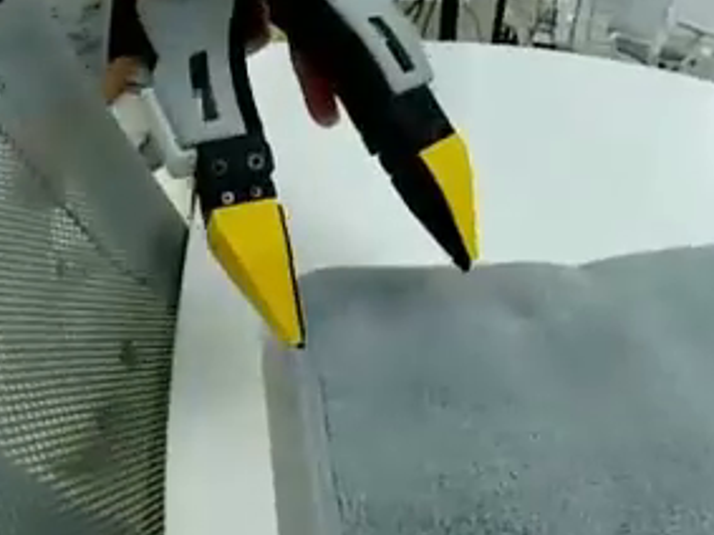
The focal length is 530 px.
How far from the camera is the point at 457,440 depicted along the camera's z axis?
0.17 meters

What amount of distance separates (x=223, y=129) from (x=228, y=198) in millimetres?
21

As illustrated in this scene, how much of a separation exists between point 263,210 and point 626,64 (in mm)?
912

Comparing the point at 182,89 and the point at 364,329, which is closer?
the point at 182,89

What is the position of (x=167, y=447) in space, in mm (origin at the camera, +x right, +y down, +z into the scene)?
(-71, 64, 180)

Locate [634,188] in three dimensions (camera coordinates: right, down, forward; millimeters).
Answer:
(207, -68, 366)

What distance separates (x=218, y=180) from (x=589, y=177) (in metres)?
0.31

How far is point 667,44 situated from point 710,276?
3713mm

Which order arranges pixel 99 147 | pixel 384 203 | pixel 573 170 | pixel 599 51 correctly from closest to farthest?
pixel 99 147 < pixel 384 203 < pixel 573 170 < pixel 599 51

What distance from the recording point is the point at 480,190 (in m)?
0.34

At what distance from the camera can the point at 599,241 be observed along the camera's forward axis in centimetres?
29.7

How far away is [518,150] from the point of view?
1.339ft

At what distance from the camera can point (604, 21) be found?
3078mm

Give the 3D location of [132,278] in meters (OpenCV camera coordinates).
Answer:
(-0.106, 0.002, 0.239)

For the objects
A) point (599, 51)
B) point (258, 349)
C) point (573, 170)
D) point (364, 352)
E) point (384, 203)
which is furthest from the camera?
point (599, 51)

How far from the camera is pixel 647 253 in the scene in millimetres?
266

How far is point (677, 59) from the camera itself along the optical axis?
3.03m

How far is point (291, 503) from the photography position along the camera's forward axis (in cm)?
16.2

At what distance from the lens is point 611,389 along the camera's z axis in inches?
7.14

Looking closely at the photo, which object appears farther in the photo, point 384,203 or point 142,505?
point 384,203

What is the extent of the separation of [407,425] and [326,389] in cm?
3.2

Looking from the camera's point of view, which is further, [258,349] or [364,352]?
[258,349]

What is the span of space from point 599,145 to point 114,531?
18.06 inches
